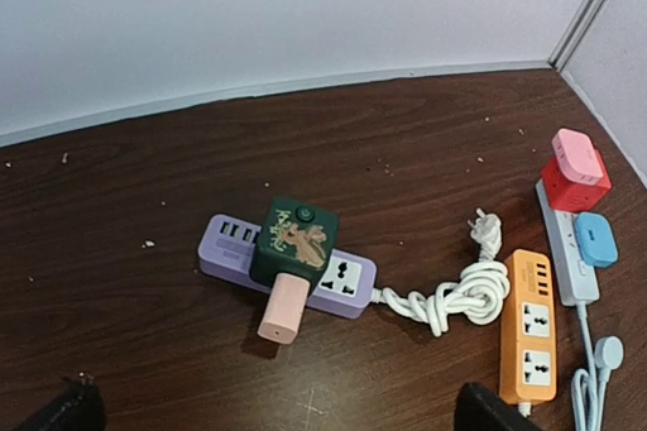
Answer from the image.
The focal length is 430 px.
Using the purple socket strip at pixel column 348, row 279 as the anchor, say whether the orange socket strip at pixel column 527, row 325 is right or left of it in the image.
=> right
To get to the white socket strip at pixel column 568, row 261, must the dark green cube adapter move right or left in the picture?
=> right
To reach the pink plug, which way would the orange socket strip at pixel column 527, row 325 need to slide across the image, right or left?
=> left
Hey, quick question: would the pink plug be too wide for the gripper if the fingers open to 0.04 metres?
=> no
